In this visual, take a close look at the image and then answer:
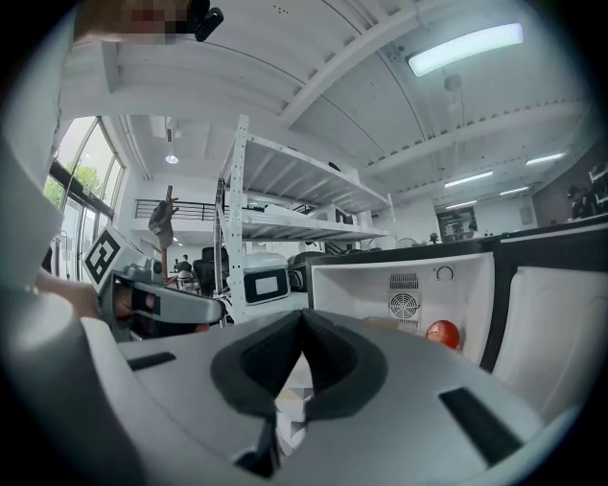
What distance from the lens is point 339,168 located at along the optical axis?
2.11m

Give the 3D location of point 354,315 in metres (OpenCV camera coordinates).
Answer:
(0.185, 0.269, 0.488)

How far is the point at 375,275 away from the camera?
0.45 m

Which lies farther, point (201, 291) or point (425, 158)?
point (425, 158)

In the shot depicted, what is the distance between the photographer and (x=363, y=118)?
4.662ft

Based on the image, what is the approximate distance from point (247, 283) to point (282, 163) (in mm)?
750

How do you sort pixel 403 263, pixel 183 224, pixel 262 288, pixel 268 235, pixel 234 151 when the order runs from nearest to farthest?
pixel 403 263, pixel 234 151, pixel 262 288, pixel 268 235, pixel 183 224

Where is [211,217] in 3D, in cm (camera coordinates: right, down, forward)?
(-387.3, -107.3, 540.1)

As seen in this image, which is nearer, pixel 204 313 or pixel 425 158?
pixel 204 313

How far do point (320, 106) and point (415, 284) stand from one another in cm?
191.4

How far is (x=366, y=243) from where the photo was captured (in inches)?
83.25

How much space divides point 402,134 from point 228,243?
2654 millimetres

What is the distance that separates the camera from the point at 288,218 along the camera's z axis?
2.245 feet

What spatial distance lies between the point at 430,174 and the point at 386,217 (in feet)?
7.14

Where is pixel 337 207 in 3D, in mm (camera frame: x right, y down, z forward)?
(288, -308, 1219)

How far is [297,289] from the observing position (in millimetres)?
887

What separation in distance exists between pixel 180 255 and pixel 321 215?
20.608 ft

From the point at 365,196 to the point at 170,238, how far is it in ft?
5.61

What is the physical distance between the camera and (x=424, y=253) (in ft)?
0.66

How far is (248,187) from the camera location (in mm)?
1116

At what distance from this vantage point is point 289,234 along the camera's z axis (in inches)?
46.77

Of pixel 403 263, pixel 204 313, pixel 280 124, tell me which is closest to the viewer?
pixel 204 313

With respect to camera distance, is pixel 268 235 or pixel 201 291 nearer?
pixel 268 235
